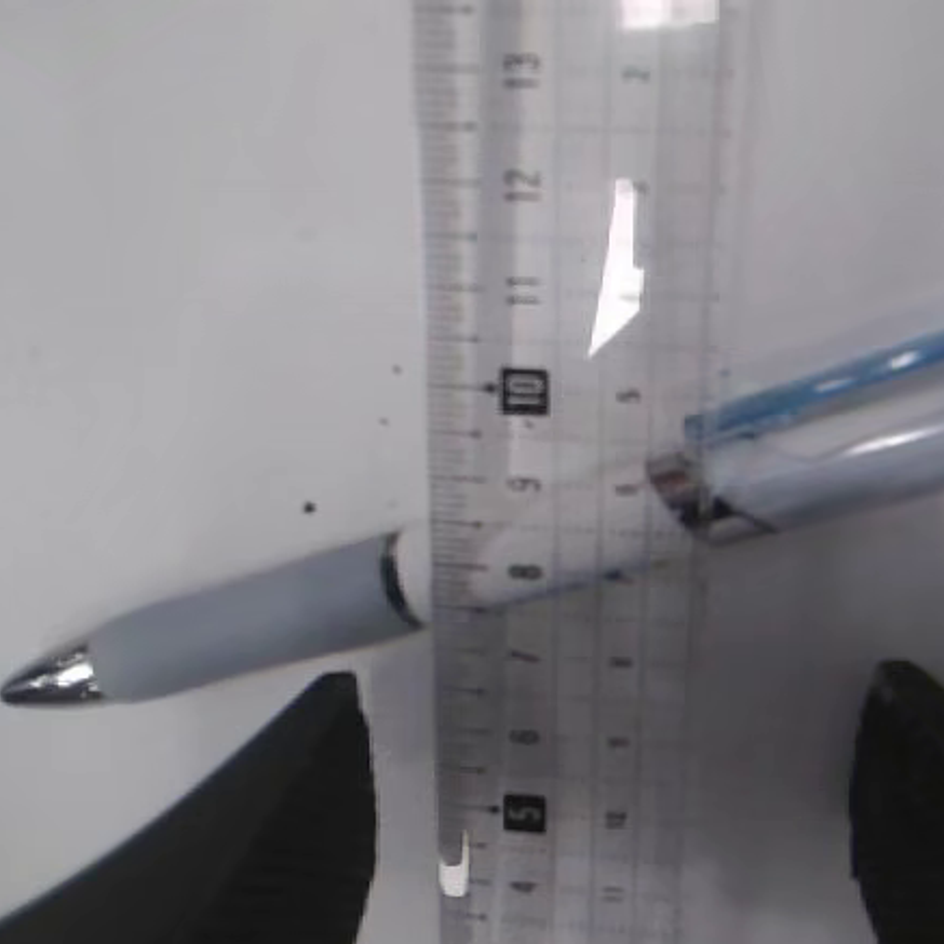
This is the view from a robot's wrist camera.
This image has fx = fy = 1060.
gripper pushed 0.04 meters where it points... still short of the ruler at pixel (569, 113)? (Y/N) N
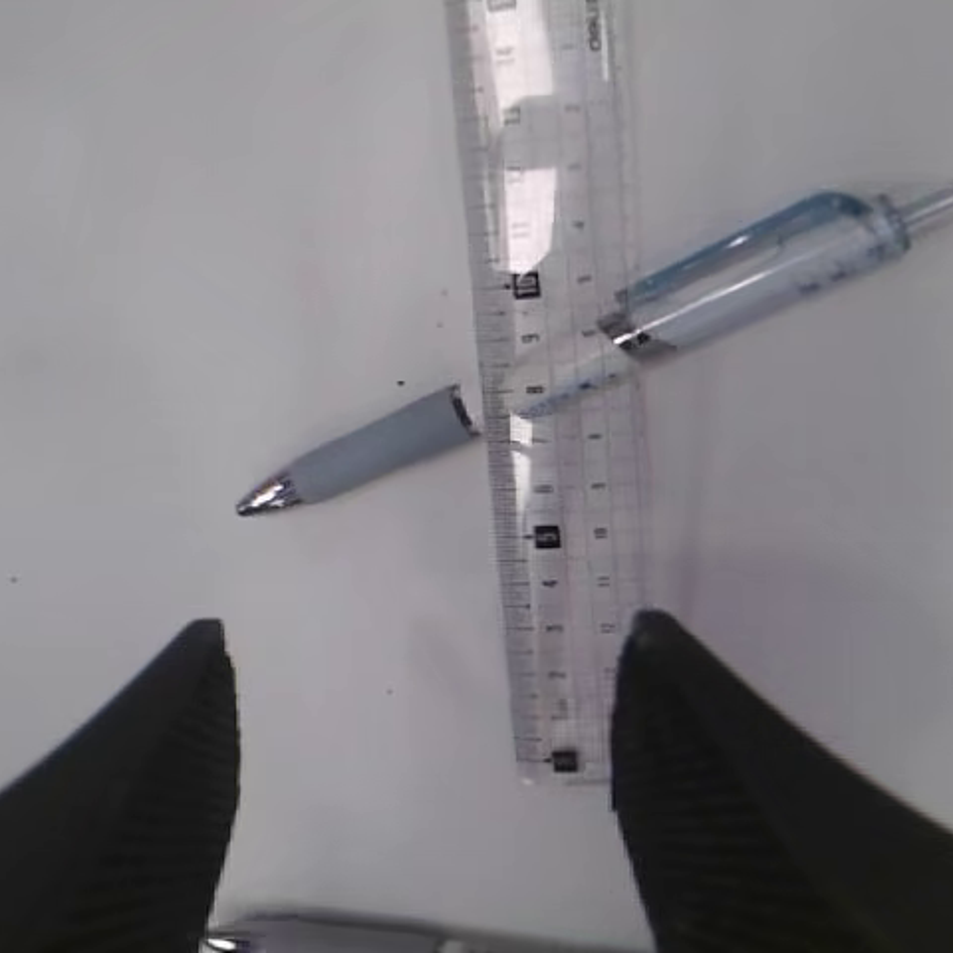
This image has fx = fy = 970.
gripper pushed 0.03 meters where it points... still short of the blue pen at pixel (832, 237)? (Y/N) Y
